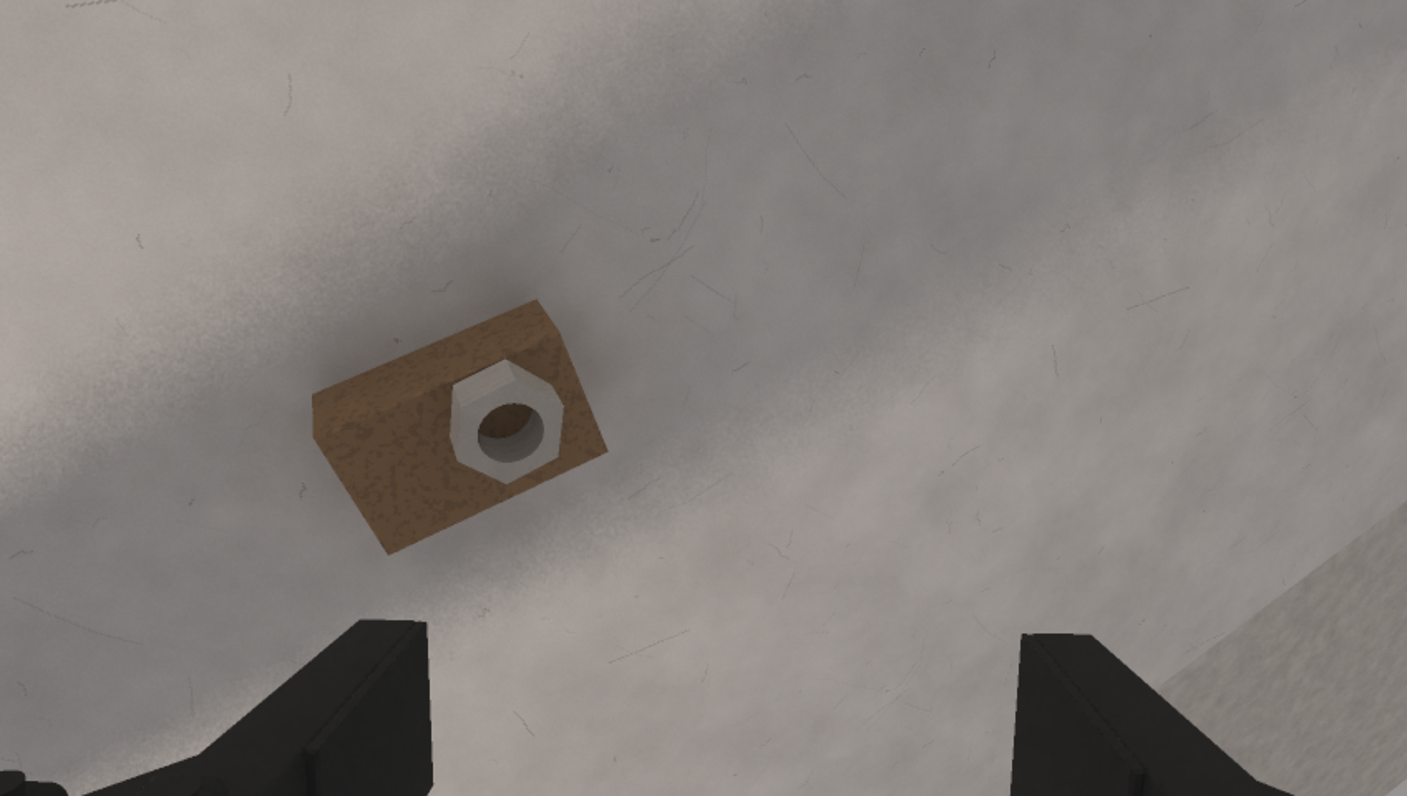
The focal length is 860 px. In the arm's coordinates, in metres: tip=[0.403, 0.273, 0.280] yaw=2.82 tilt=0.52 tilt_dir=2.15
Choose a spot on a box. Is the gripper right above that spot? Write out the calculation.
Box: at (412, 423)
Where the gripper would land: (464, 254)
Offset right in the image ≈ -0.027 m
Offset up in the image ≈ -0.043 m
Image right, in the arm's axes = (cos(yaw), sin(yaw)) = (cos(2.82), sin(2.82)) = (-0.949, 0.316)
Image up, in the arm's axes = (-sin(yaw), cos(yaw)) = (-0.316, -0.949)
Move = offset right · image right + offset up · image up = -0.027 · (-0.949, 0.316) + (-0.043) · (-0.316, -0.949) = (0.039, 0.032) m
Target = tip + move = (0.403, 0.273) + (0.039, 0.032) = (0.442, 0.305) m
Length of the move = √(0.039² + 0.032²) = 0.050 m
Lined up (within 0.02 m)? 0.050 ≥ 0.02, so no
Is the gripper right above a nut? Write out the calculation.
Nut: at (515, 446)
Where the gripper would land: (464, 254)
Offset right in the image ≈ 0.003 m
Offset up in the image ≈ -0.054 m
Image right, in the arm's axes = (cos(yaw), sin(yaw)) = (cos(2.82), sin(2.82)) = (-0.949, 0.316)
Image up, in the arm's axes = (-sin(yaw), cos(yaw)) = (-0.316, -0.949)
Move = offset right · image right + offset up · image up = 0.003 · (-0.949, 0.316) + (-0.054) · (-0.316, -0.949) = (0.014, 0.052) m
Target = tip + move = (0.403, 0.273) + (0.014, 0.052) = (0.417, 0.325) m
Length of the move = √(0.014² + 0.052²) = 0.054 m
Lined up (within 0.02 m)? 0.054 ≥ 0.02, so no
